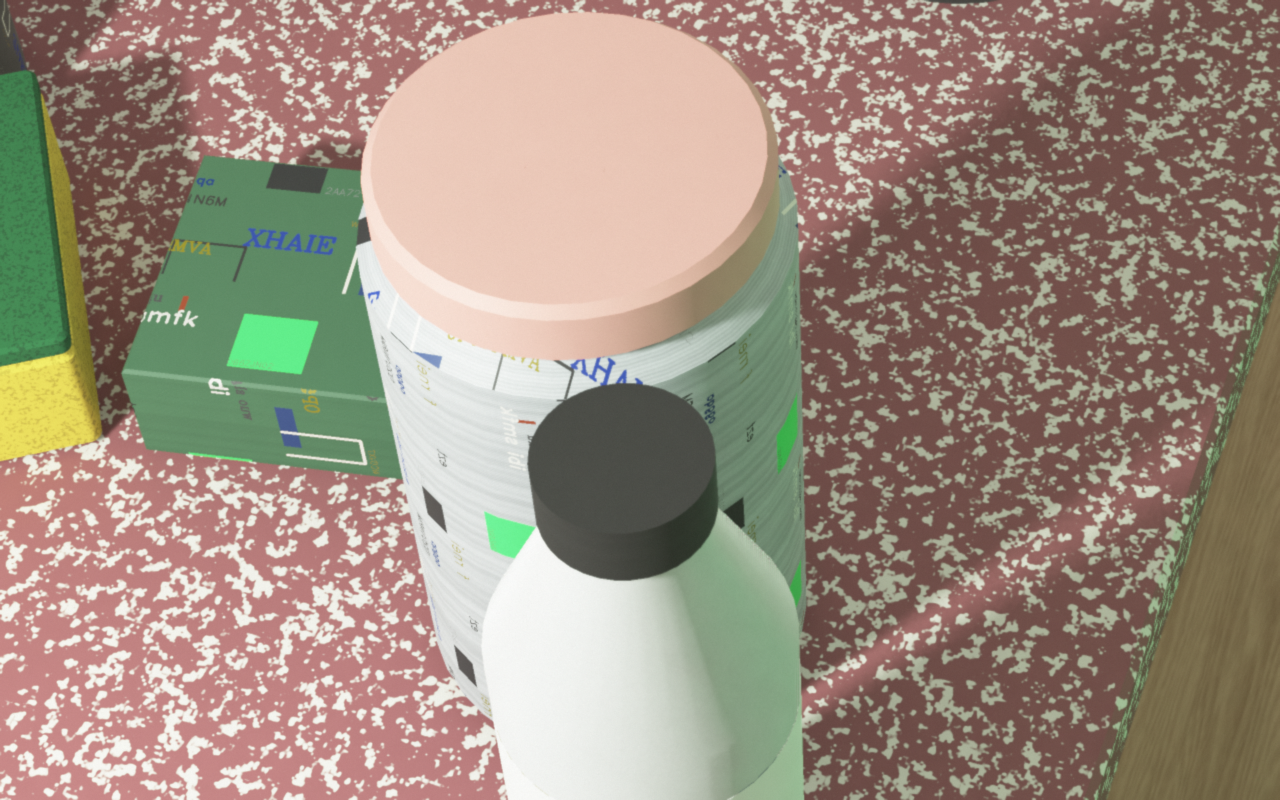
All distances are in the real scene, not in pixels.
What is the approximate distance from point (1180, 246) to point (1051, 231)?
31mm

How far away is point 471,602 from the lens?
0.57 m

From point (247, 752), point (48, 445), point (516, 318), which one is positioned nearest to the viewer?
point (516, 318)

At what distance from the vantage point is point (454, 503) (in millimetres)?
544

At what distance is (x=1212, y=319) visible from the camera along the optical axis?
67.2 cm

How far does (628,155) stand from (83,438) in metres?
0.21

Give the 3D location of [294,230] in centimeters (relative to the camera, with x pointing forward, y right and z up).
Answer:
(66.6, -8.2, 4.0)

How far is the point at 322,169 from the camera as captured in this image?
67.8cm

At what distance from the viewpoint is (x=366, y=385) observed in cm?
63.6

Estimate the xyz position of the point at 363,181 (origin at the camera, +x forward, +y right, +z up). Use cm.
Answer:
(51.3, -5.0, 4.0)

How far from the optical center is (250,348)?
25.37 inches

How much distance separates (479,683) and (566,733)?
5.15 inches

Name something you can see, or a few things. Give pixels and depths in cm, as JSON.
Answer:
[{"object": "jar", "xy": [576, 276], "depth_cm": 49.4}]

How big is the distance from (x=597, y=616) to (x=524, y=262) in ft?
0.24

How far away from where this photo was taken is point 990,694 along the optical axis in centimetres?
61.2

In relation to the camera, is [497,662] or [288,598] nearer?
[497,662]

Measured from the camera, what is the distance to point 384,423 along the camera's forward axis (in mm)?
640

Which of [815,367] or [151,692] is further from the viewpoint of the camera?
[815,367]
